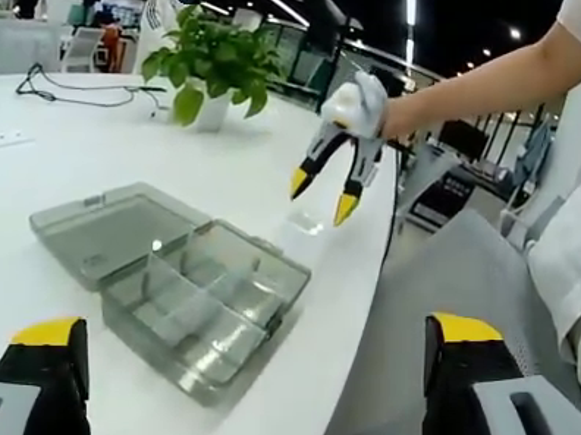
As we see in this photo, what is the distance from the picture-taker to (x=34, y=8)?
200.0 cm

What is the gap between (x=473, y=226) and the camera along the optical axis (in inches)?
12.86

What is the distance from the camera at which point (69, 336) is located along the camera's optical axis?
0.073 m

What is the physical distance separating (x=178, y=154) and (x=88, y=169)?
194mm

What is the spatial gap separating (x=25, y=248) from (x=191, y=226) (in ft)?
0.594

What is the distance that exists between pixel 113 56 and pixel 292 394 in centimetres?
438.1

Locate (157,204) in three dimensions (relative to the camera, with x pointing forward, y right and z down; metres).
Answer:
(0.338, -0.154, -0.014)

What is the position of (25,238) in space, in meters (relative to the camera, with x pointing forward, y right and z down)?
(0.224, -0.260, 0.029)

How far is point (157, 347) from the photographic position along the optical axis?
174mm

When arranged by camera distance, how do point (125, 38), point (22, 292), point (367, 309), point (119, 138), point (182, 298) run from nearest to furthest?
point (22, 292), point (182, 298), point (367, 309), point (119, 138), point (125, 38)

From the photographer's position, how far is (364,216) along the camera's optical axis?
61.4cm

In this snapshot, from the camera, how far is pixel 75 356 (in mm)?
69

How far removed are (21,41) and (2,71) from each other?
0.452 ft

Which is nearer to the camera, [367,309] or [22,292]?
[22,292]

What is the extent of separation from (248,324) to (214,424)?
0.106 metres

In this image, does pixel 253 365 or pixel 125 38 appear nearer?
pixel 253 365

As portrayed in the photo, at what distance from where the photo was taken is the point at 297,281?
0.293 metres

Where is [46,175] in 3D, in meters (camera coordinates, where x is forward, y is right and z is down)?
(0.320, -0.328, -0.050)

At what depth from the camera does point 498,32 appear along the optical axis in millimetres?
3145

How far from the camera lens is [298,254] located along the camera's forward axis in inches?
16.03

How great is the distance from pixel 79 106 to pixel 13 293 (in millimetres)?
603

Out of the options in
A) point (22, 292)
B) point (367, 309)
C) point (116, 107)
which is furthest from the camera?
point (116, 107)
